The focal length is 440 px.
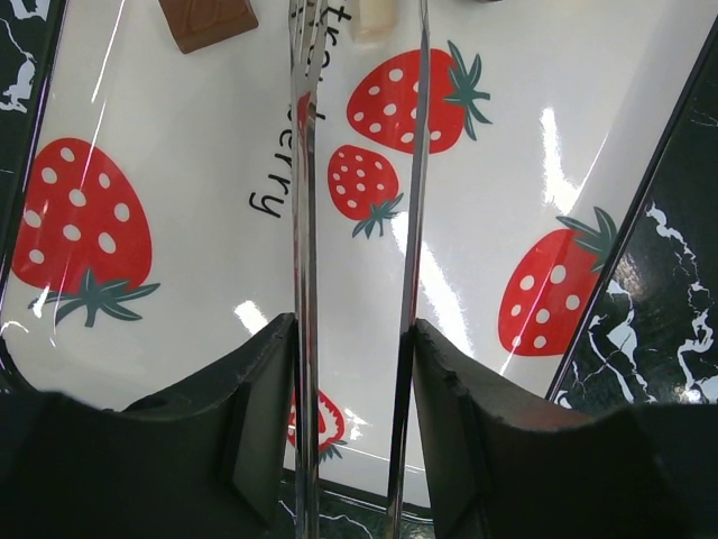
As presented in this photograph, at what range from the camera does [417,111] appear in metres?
0.199

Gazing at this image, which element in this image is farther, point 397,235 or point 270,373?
point 397,235

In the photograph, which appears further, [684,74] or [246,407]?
[684,74]

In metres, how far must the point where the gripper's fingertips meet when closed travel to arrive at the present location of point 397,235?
0.075

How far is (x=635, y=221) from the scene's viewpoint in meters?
0.219

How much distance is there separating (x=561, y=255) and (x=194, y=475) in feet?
0.663

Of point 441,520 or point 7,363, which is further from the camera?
point 7,363

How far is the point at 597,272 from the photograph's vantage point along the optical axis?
20.7 cm

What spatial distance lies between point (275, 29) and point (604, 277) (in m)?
0.189

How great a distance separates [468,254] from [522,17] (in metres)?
0.109

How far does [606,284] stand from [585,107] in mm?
84

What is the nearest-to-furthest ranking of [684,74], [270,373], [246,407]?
[246,407], [270,373], [684,74]

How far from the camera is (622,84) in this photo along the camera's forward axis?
20.0 cm

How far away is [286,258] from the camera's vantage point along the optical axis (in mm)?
210

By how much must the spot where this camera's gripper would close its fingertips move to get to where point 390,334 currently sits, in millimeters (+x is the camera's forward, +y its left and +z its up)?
(71, -17, -11)

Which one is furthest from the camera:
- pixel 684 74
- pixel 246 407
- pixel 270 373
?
pixel 684 74

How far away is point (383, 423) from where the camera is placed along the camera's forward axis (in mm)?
227

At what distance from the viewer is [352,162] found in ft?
0.666

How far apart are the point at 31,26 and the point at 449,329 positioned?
0.233 m

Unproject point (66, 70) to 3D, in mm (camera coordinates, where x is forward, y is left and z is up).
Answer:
(182, 124, 86)

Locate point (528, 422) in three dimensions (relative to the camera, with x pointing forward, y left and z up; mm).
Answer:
(64, -25, -22)

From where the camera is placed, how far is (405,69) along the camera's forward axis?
196 millimetres

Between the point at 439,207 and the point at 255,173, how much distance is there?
8.8 centimetres

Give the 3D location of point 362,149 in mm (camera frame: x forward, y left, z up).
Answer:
(202, -1, 57)

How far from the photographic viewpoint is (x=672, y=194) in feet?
0.711

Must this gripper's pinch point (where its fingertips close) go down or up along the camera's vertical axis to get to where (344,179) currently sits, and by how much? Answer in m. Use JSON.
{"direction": "up", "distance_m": 0.063}

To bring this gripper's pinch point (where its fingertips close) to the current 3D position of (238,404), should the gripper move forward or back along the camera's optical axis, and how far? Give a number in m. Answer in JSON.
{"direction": "back", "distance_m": 0.071}
